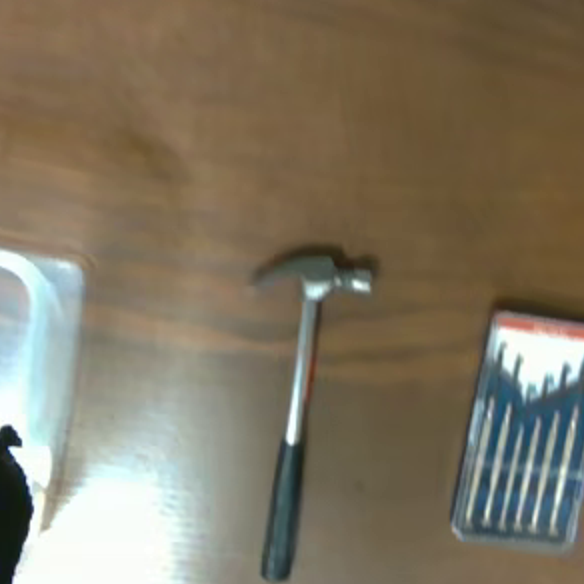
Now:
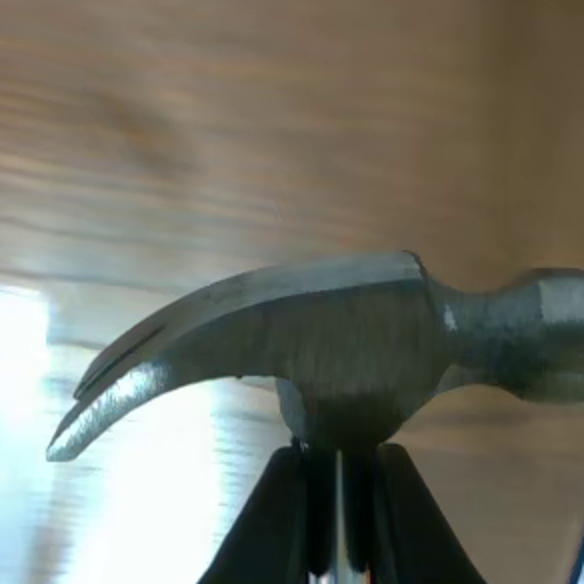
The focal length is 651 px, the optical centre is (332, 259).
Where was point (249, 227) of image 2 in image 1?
[224, 218]
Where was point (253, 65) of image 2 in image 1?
[228, 114]
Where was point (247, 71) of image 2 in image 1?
[224, 118]
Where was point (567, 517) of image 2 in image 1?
[449, 432]
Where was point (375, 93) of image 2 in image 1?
[305, 132]
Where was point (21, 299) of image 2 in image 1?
[65, 268]
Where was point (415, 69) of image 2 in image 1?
[330, 118]
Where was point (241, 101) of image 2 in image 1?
[220, 136]
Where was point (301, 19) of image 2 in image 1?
[259, 87]
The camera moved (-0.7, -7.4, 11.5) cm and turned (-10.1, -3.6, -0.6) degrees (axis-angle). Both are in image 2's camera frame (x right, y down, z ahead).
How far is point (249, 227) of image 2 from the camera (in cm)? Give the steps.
Match in image 1: (224, 218)
Lens distortion: small
Without the rotation = (224, 218) rotated by (10.1, 3.6, 0.6) degrees = (264, 100)
Shift in y = 100 - 227 = -127 px
Pixels from centre = 100 - 259 = -159 px
Depth = (focal length × move down - pixels from centre × move ahead) / shift = (651 × (-7.4) - (-159) × 11.5) / (-127) = (-4817.4 - (-1828.5)) / (-127) = -2988.9 / (-127) = 23.5 cm
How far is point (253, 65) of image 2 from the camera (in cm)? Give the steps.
Match in image 1: (228, 114)
Lens distortion: small
Without the rotation = (228, 114) rotated by (10.1, 3.6, 0.6) degrees = (267, -12)
Shift in y = -12 - 65 = -77 px
Pixels from centre = -12 - 259 = -271 px
Depth = (focal length × move down - pixels from centre × move ahead) / shift = (651 × (-7.4) - (-271) × 11.5) / (-77) = (-4817.4 - (-3116.5)) / (-77) = -1700.9 / (-77) = 22.1 cm
